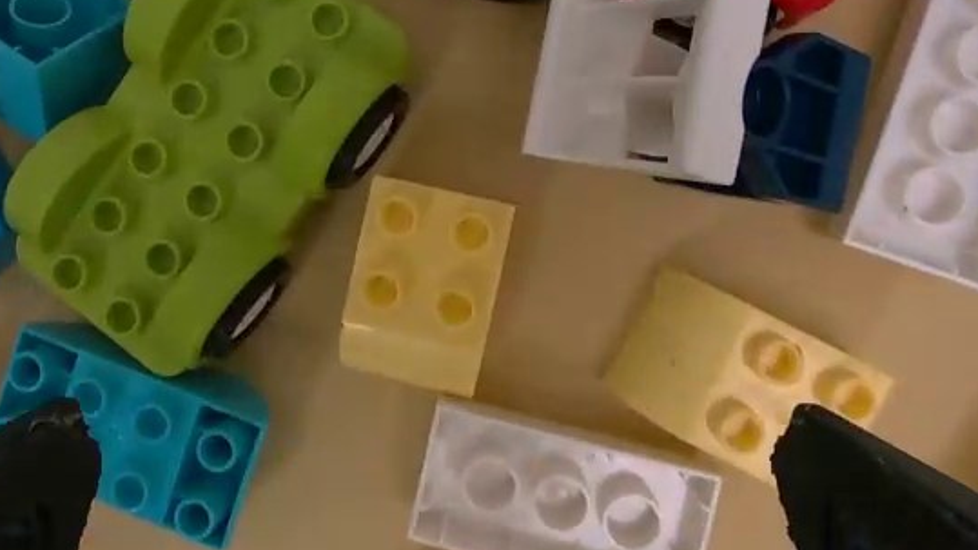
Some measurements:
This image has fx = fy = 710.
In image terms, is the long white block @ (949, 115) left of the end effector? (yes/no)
No.
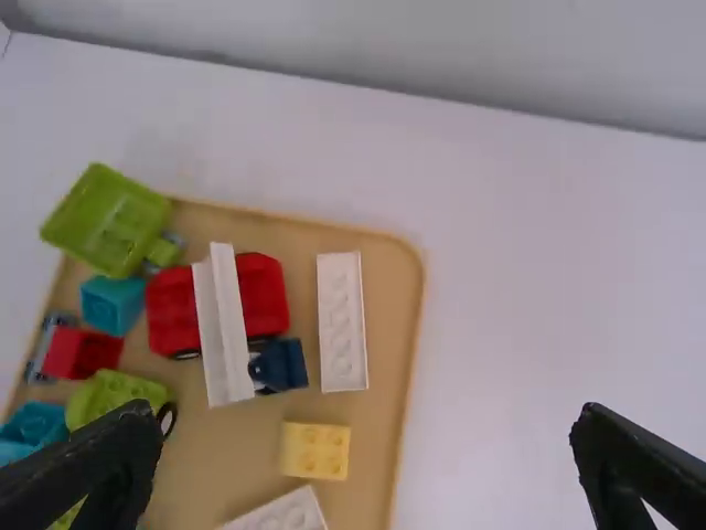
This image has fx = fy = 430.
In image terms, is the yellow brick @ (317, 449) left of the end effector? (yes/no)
Yes.
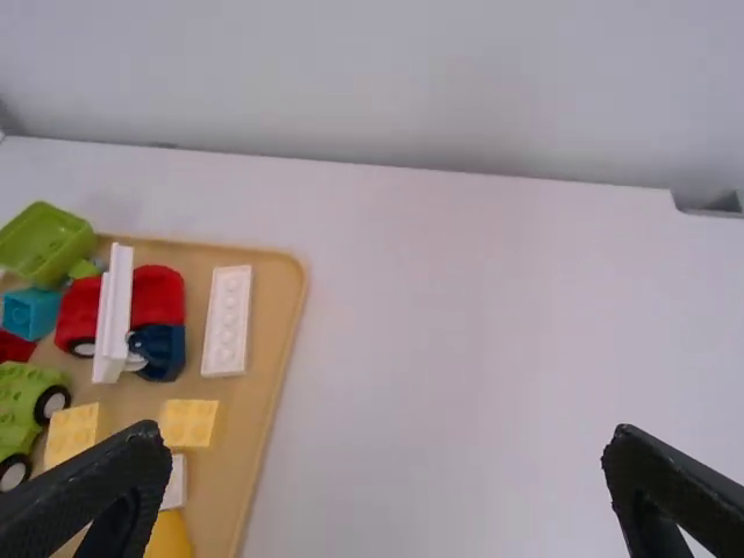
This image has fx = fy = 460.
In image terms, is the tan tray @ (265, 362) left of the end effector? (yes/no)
Yes.
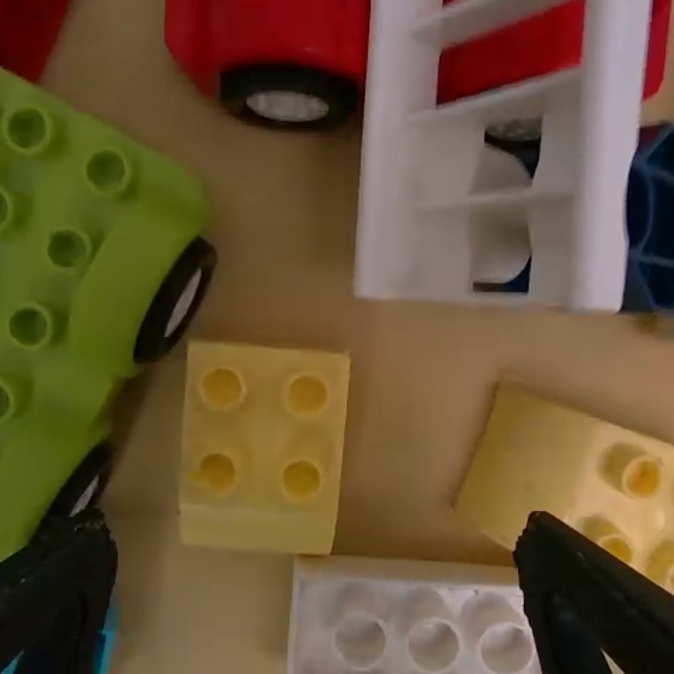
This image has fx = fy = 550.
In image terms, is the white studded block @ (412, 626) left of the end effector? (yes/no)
No.
